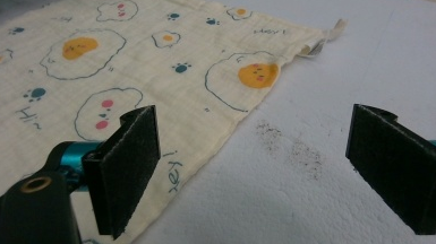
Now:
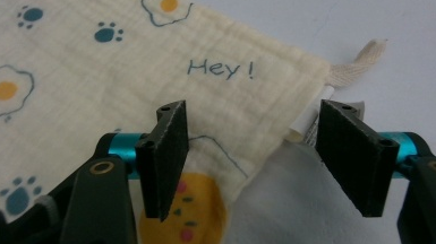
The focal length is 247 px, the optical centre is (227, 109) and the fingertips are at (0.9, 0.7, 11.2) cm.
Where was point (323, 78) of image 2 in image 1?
[318, 34]
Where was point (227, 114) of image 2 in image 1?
[275, 43]
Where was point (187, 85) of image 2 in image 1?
[254, 36]
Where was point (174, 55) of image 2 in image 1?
[246, 28]
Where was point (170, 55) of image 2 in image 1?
[244, 28]
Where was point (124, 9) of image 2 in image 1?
[218, 14]
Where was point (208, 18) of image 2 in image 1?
[261, 16]
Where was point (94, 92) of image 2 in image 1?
[209, 39]
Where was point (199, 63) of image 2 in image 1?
[259, 30]
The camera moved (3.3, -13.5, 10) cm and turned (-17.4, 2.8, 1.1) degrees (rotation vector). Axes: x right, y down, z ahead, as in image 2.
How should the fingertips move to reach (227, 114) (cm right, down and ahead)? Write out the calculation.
Match in image 1: (275, 43)
Lens distortion: small
Without the rotation = (275, 43) rotated by (17.4, -2.8, -1.1) degrees = (266, -47)
Shift in y = -47 - 114 = -161 px
Pixels from centre = -47 - 109 = -156 px
Depth = (focal length × move down - pixels from centre × move ahead) / shift = (247 × (-13.5) - (-156) × 10) / (-161) = (-3334.5 - (-1560)) / (-161) = -1774.5 / (-161) = 11.0 cm
Right of the camera = (x - centre x) × depth / focal length = (227 - 227) × 11.0 / 247 = 0.0 cm
Down from the camera = (y - centre y) × depth / focal length = (114 - 109) × 11.0 / 247 = 0.2 cm
From the fingertips = (right, down, depth) - fingertips = (0.0, 0.2, 11.0) - (0.9, 0.7, 11.2) = (-0.9, -0.5, -0.2) cm
Is that point where the fingertips would close? yes
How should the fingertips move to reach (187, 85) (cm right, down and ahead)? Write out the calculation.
Match in image 1: (254, 36)
Lens distortion: small
Without the rotation = (254, 36) rotated by (17.4, -2.8, -1.1) degrees = (243, -57)
Shift in y = -57 - 85 = -142 px
Pixels from centre = -57 - 109 = -166 px
Depth = (focal length × move down - pixels from centre × move ahead) / shift = (247 × (-13.5) - (-166) × 10) / (-142) = (-3334.5 - (-1660)) / (-142) = -1674.5 / (-142) = 11.8 cm
Right of the camera = (x - centre x) × depth / focal length = (187 - 227) × 11.8 / 247 = -1.9 cm
Down from the camera = (y - centre y) × depth / focal length = (85 - 109) × 11.8 / 247 = -1.1 cm
From the fingertips = (right, down, depth) - fingertips = (-1.9, -1.1, 11.8) - (0.9, 0.7, 11.2) = (-2.8, -1.8, 0.6) cm
Is that point where the fingertips would close? maybe
